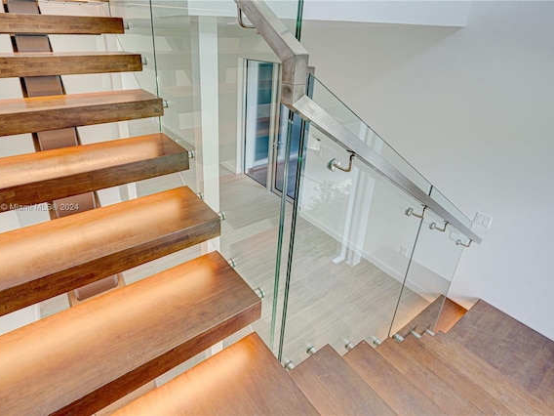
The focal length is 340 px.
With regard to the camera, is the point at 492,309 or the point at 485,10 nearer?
the point at 485,10

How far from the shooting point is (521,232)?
289 cm

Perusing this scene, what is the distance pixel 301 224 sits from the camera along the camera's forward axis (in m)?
1.49

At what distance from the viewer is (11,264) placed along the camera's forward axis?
0.97 meters

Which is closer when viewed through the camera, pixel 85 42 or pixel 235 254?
pixel 235 254

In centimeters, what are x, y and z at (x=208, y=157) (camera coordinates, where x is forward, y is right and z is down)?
(159, -32, -23)

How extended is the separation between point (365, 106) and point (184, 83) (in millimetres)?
2546

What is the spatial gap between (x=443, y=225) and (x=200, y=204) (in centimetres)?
194

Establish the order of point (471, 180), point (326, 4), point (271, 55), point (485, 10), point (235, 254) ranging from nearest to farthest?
1. point (271, 55)
2. point (235, 254)
3. point (326, 4)
4. point (485, 10)
5. point (471, 180)

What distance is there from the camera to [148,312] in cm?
107

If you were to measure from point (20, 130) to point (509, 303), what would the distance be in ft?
12.3

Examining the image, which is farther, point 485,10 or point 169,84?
point 485,10

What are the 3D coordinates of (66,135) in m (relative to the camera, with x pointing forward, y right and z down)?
(1.47, -0.92, -0.32)

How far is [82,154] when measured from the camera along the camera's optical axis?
1323mm

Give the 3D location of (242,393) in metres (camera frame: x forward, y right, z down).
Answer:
(1.04, -0.11, 0.56)

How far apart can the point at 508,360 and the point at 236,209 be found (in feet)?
8.49

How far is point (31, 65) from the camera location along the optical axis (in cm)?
139

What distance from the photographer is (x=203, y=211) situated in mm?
1277

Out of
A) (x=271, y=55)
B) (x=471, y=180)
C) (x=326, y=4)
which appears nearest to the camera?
(x=271, y=55)

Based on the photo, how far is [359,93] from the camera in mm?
3682

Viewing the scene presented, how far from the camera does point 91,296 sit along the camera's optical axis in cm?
154

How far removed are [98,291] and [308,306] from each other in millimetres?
1125

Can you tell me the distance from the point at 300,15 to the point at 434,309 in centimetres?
306
